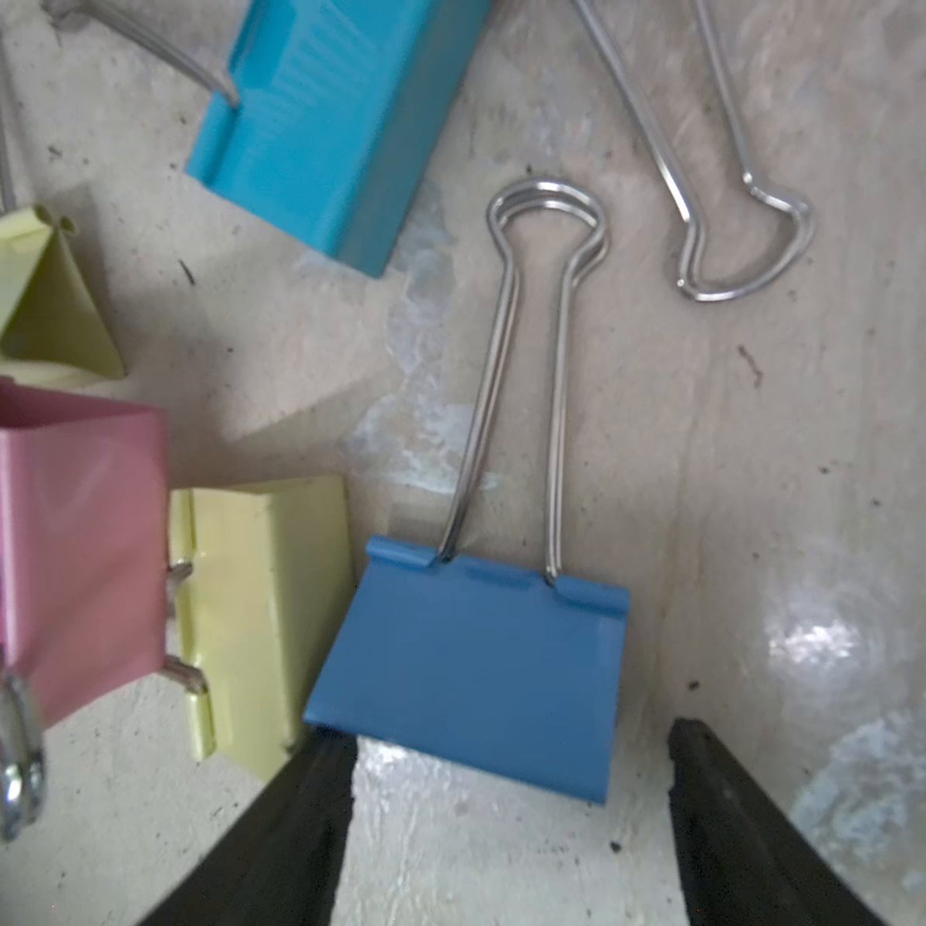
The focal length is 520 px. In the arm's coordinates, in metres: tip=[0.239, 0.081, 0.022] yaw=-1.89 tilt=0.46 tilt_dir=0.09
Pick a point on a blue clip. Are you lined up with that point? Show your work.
Blue clip: at (476, 657)
Spot straight below the gripper: (526, 720)
Error right in the image ≈ -0.006 m
Error up in the image ≈ 0.018 m
Image right, in the arm's axes = (cos(yaw), sin(yaw)) = (cos(-1.89), sin(-1.89)) = (-0.314, -0.949)
Image up, in the arm's axes = (-sin(yaw), cos(yaw)) = (0.949, -0.314)
Move = error right × image right + error up × image up = -0.006 × (-0.314, -0.949) + 0.018 × (0.949, -0.314) = (0.019, 0.000) m
Target = tip + move = (0.239, 0.081) + (0.019, 0.000) = (0.258, 0.081) m
Length of the move = √(0.019² + 0.000²) = 0.019 m
Lined up (within 0.02 m)? 0.019 < 0.02, so yes
